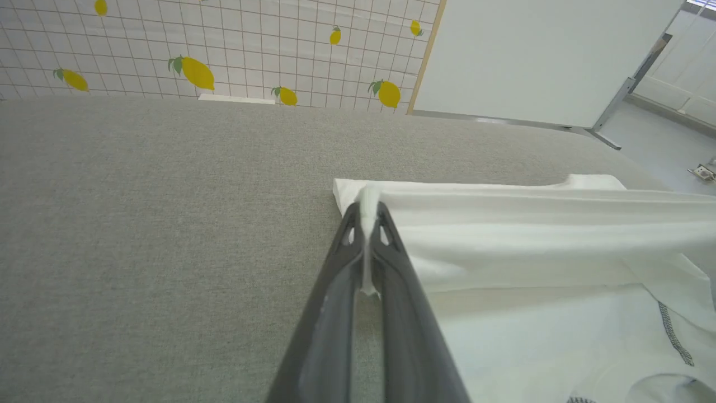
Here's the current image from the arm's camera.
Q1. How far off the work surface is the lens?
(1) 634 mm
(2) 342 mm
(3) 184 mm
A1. (3)

